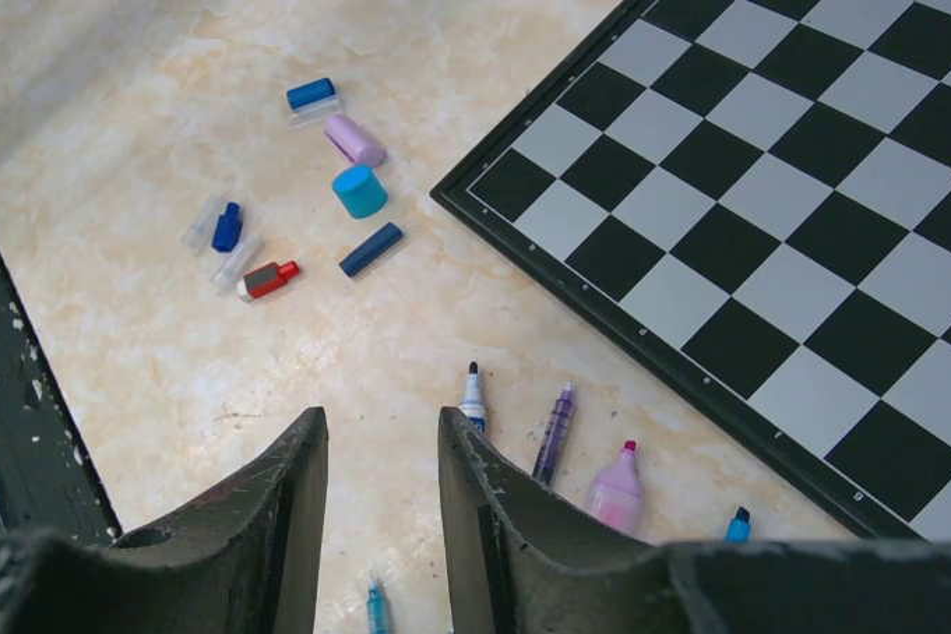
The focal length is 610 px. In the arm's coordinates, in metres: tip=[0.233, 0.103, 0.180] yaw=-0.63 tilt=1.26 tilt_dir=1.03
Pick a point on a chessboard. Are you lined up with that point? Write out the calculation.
Chessboard: at (731, 180)
Spot straight below the gripper: (482, 502)
Error right in the image ≈ 0.136 m
Error up in the image ≈ 0.146 m
Image right, in the arm's axes = (cos(yaw), sin(yaw)) = (cos(-0.63), sin(-0.63)) = (0.808, -0.589)
Image up, in the arm's axes = (-sin(yaw), cos(yaw)) = (0.589, 0.808)
Move = error right × image right + error up × image up = 0.136 × (0.808, -0.589) + 0.146 × (0.589, 0.808) = (0.196, 0.038) m
Target = tip + move = (0.233, 0.103) + (0.196, 0.038) = (0.429, 0.141) m
Length of the move = √(0.196² + 0.038²) = 0.200 m
Lined up (within 0.02 m)? 0.200 ≥ 0.02, so no
